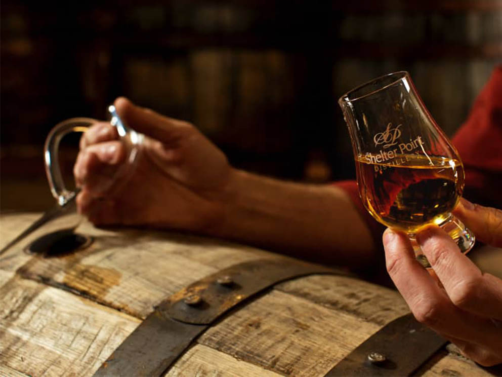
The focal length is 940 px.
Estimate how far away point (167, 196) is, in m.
0.762
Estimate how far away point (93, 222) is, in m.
0.746
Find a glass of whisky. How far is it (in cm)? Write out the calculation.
Position in the image: (404, 160)
Endpoints: (367, 82), (464, 252)
Span in the image = √((464 − 367)² + (252 − 82)²) = 196 px
Actual span ≈ 11.0 cm
Depth = focal length × actual span ÷ span in the image = 940 × 11.0 ÷ 196 = 52.8 cm
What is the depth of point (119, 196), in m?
0.752
